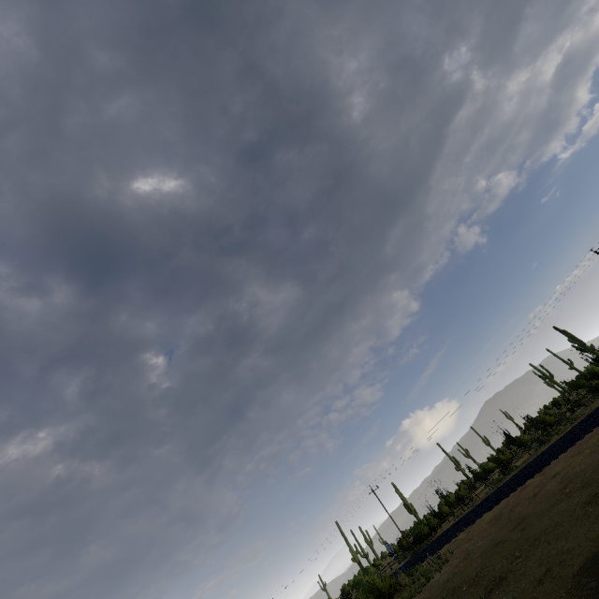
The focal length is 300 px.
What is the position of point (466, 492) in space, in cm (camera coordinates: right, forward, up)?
(2249, 4031, -2601)

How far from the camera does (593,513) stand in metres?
9.79

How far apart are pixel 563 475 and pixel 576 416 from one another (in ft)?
49.2

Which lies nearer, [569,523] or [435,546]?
[569,523]

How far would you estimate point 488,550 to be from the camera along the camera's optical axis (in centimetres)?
1506

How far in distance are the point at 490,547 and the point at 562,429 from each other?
1920cm

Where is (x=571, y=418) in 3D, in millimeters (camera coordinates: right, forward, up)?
(25858, 28484, -11349)

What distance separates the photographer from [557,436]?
27297 mm

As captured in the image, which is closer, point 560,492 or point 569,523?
point 569,523

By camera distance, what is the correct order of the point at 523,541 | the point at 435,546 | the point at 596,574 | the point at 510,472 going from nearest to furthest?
the point at 596,574 < the point at 523,541 < the point at 435,546 < the point at 510,472

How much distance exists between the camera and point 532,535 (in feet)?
40.1

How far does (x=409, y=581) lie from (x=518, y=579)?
1469 centimetres

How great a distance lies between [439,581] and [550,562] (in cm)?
1073

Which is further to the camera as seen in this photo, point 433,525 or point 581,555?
point 433,525

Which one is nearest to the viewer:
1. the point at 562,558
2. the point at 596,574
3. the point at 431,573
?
the point at 596,574

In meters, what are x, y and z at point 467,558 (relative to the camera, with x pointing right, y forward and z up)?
(9.34, 16.66, -14.39)

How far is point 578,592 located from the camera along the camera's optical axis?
7141 millimetres

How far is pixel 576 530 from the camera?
384 inches

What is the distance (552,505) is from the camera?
13.2m

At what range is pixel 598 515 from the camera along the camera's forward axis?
9.45 metres

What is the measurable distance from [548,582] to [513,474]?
81.0ft

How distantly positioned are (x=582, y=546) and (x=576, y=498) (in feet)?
14.1

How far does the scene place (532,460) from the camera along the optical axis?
27328mm
